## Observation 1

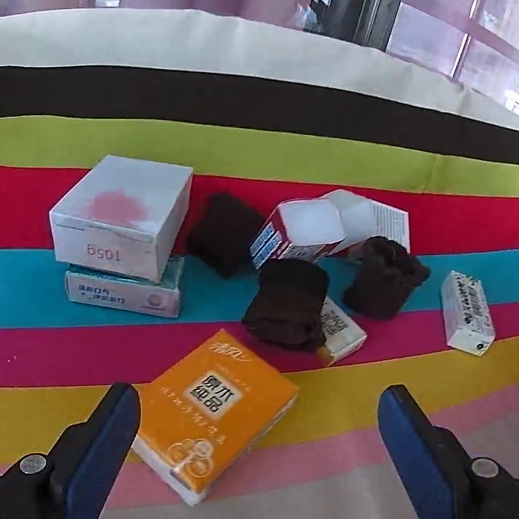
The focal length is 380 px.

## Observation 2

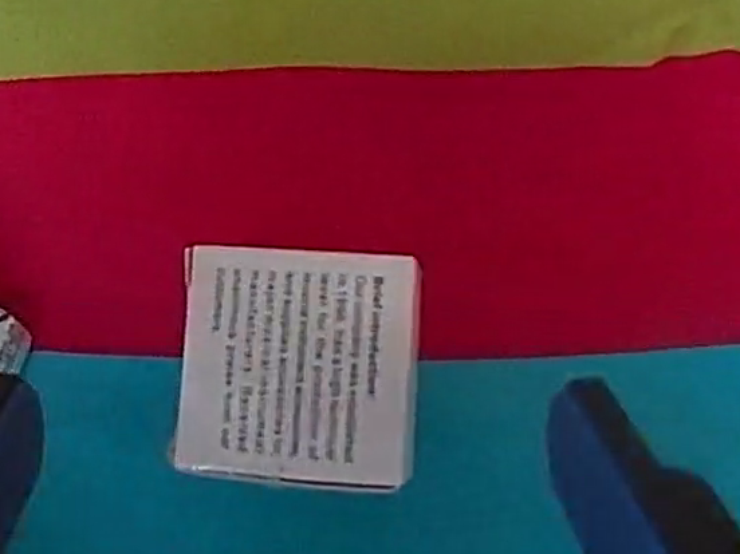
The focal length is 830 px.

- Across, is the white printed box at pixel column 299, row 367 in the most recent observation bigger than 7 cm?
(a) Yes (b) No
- b
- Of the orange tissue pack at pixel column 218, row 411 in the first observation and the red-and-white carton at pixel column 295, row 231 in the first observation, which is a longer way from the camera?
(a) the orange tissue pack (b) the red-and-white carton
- b
